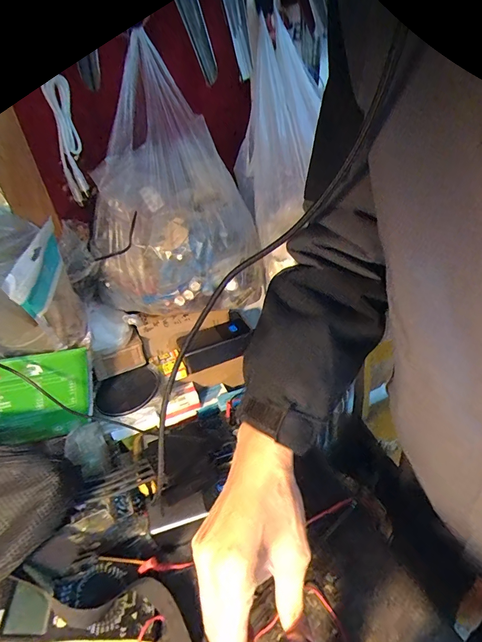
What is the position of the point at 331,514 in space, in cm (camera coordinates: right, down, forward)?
(11.9, 25.5, 46.7)

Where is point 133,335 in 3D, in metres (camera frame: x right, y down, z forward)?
(-0.177, 0.024, 0.583)

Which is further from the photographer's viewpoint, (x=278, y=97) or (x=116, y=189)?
(x=278, y=97)

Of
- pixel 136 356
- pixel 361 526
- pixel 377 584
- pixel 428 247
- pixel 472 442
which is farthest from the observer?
pixel 136 356

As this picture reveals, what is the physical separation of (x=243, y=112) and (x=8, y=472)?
21.16 inches

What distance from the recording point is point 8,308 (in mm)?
386

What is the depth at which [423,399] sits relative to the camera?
27.8 cm

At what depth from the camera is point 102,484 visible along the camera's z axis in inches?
16.97

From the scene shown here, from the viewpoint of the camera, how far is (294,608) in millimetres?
260

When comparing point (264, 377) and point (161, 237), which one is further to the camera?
point (161, 237)

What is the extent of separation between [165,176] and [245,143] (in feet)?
0.54

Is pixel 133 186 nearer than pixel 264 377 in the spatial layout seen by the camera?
No

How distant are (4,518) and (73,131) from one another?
0.43 m

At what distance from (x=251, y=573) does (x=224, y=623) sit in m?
0.04

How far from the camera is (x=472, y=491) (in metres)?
0.30

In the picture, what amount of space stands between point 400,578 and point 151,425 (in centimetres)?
38.8

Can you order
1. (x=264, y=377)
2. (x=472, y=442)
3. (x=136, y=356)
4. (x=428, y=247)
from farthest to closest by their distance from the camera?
1. (x=136, y=356)
2. (x=264, y=377)
3. (x=472, y=442)
4. (x=428, y=247)

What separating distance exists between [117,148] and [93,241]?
4.98 inches

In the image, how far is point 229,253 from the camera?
46.9cm

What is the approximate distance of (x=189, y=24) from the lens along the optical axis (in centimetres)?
37.6

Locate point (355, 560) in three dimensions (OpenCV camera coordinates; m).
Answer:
(0.137, 0.288, 0.426)

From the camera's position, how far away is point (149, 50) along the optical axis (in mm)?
428

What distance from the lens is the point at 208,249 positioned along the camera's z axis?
0.45 metres
